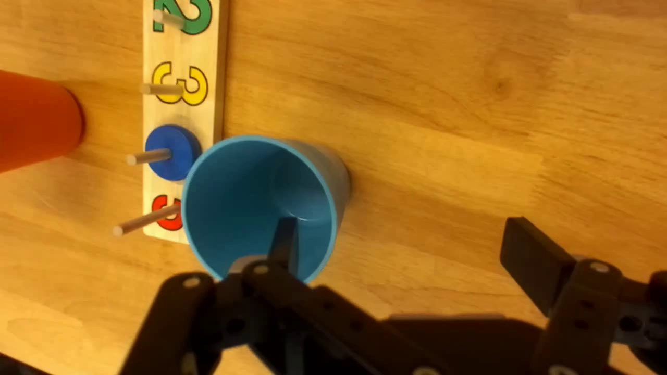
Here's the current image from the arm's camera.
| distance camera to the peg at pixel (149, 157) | 9 inches |
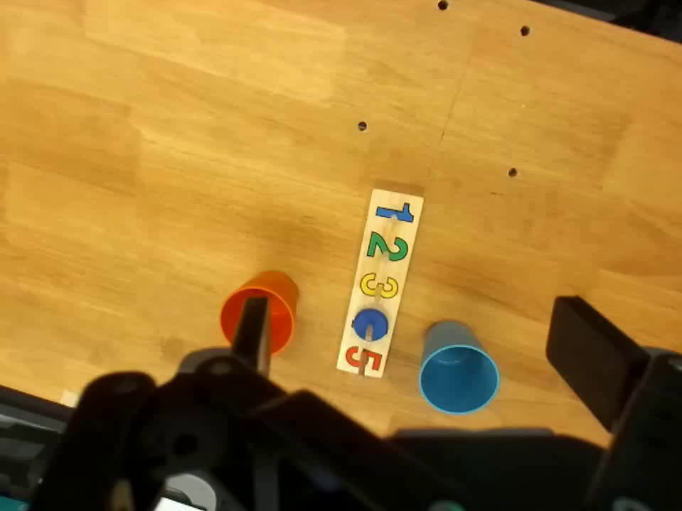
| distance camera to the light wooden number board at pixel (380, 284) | 23 inches |
